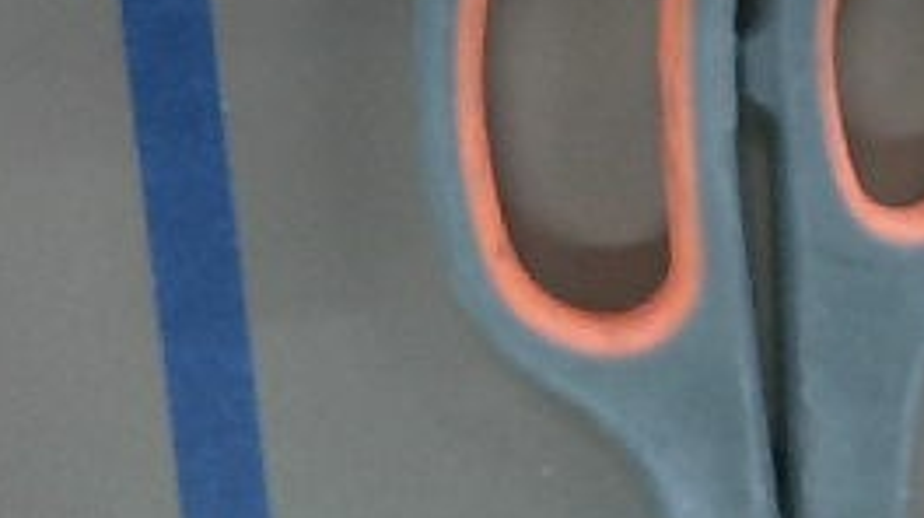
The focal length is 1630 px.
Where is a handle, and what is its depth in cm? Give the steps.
Pixel: (659, 369)
Endpoints: (430, 191), (738, 178)
Apparent span = sqrt((738 - 430)**2 + (191 - 178)**2) = 308 px
Real span ~ 3.4 cm
Distance = focal length * real span / apparent span = 1630 * 3.4 / 308 = 18.0 cm
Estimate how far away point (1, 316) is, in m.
0.184
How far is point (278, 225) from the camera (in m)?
0.184
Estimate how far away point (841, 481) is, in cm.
18.0
